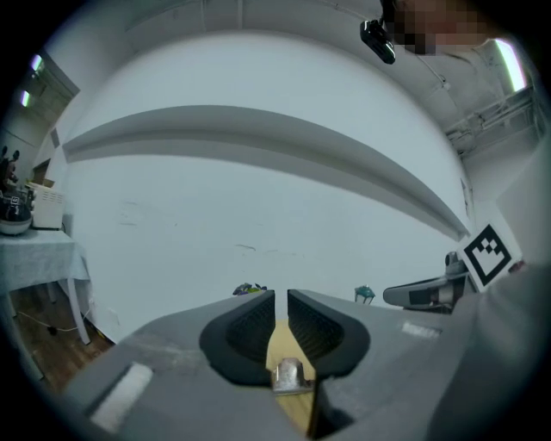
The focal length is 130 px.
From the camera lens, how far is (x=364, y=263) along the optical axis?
548 millimetres

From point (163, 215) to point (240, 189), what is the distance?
0.349 m

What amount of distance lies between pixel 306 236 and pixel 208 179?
46.1 centimetres

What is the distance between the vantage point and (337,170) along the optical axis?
56.7cm

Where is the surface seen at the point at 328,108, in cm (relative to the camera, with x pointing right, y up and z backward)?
(21.1, 47.5, -42.3)

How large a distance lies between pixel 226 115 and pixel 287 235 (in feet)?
1.741

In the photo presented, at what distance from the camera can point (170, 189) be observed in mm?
448

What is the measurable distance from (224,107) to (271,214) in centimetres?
44.8

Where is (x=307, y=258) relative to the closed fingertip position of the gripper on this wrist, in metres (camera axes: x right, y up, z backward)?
(0.112, -0.097, -0.398)

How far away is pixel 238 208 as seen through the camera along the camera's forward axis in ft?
1.595

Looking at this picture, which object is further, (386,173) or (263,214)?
(386,173)

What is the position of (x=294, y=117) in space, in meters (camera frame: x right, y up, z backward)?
(0.060, 0.373, -0.389)

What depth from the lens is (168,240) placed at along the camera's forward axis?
430 mm

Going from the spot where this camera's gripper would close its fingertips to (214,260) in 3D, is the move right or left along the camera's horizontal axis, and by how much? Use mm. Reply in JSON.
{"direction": "left", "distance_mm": 248}

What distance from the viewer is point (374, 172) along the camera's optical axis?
585mm

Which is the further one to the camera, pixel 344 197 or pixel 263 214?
pixel 344 197

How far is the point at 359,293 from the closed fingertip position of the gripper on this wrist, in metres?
0.417

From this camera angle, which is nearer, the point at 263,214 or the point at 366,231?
the point at 263,214

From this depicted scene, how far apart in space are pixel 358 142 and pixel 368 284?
661mm

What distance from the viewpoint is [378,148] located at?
1.440 feet

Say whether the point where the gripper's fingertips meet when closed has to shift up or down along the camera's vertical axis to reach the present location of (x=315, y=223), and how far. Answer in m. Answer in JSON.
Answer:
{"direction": "up", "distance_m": 0.046}

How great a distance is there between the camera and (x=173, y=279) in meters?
0.418

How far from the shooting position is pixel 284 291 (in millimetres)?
482

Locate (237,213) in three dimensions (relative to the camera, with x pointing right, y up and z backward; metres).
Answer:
(-0.156, 0.033, -0.484)

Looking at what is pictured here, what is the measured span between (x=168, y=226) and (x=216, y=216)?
0.215m
